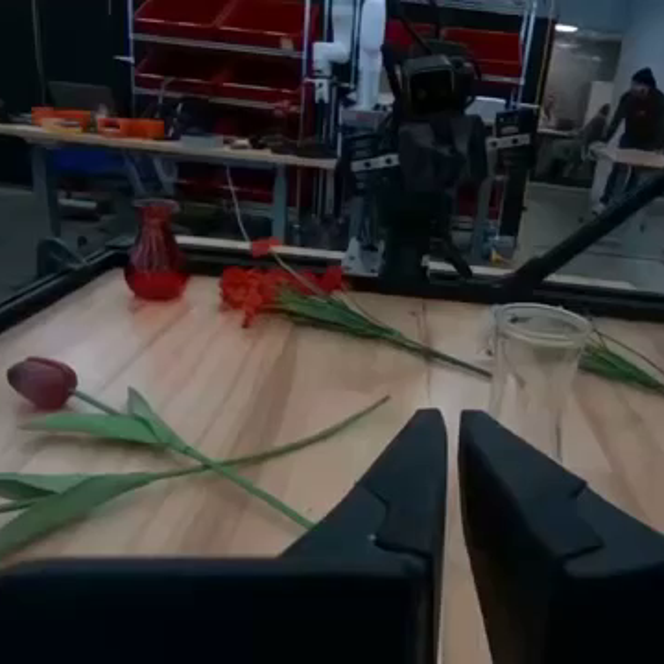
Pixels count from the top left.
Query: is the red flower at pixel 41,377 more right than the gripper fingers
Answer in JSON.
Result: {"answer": false}
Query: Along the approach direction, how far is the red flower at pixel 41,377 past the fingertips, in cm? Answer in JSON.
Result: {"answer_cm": 29.3}
